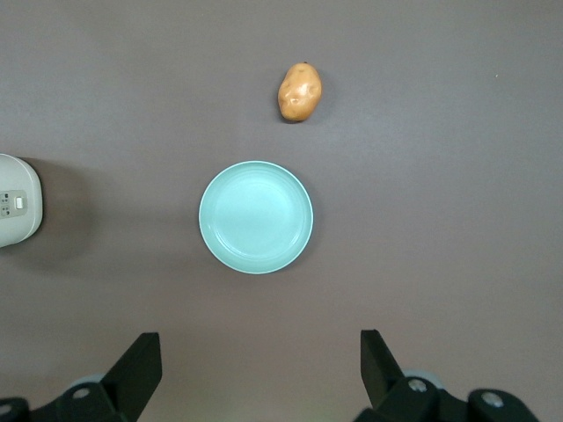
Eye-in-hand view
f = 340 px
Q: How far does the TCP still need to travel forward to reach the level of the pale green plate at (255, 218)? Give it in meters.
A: Something like 0.446 meters.
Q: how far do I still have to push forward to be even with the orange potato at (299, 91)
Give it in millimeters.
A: Approximately 402 millimeters.
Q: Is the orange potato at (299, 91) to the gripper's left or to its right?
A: Right, no doubt.
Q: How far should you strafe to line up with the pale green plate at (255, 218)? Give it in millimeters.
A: Close to 45 millimeters left.
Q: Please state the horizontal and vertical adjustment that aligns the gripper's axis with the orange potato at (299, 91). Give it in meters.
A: The gripper should go 0.030 meters right and 0.191 meters up.
